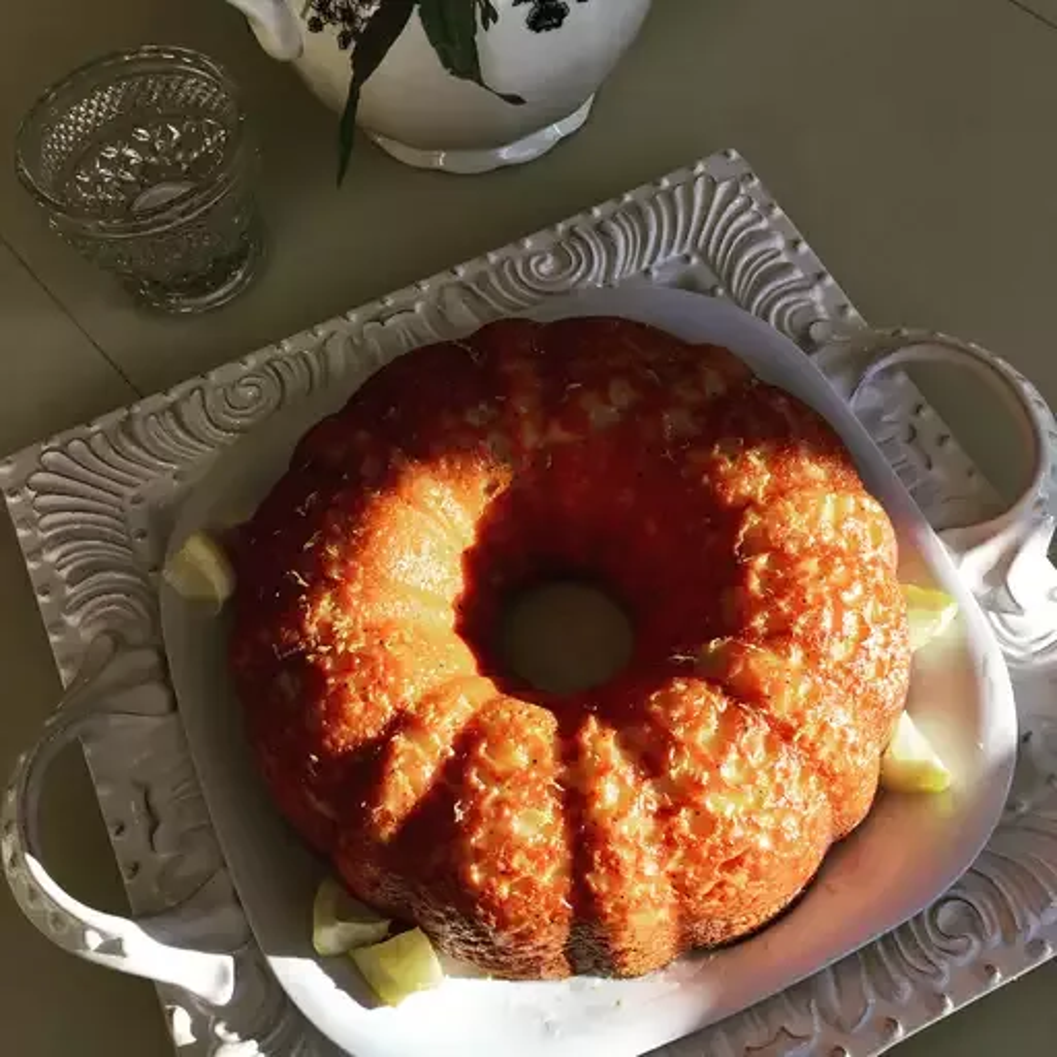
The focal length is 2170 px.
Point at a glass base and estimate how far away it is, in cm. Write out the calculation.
Position in the image: (195, 290)
Edge pixels: (141, 306), (263, 261)
Size in the image = √((263 - 141)² + (306 - 261)²) = 130 px
Real size ≈ 5.6 cm
Distance from the camera = focal length · real size / size in the image = 2170 · 5.6 / 130 = 93.5 cm
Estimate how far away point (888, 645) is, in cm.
75.7
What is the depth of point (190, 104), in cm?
96.0
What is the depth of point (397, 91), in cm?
88.5
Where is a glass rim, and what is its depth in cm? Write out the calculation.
Position in the image: (164, 209)
Edge pixels: (19, 182), (244, 110)
Size in the image = √((244 - 19)² + (182 - 110)²) = 236 px
Real size ≈ 9.7 cm
Distance from the camera = focal length · real size / size in the image = 2170 · 9.7 / 236 = 89.2 cm
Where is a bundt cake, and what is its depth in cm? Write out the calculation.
Position in the image: (622, 752)
Edge pixels: (238, 560), (894, 721)
Size in the image = √((894 - 238)² + (721 - 560)²) = 675 px
Real size ≈ 23.6 cm
Distance from the camera = focal length · real size / size in the image = 2170 · 23.6 / 675 = 75.9 cm
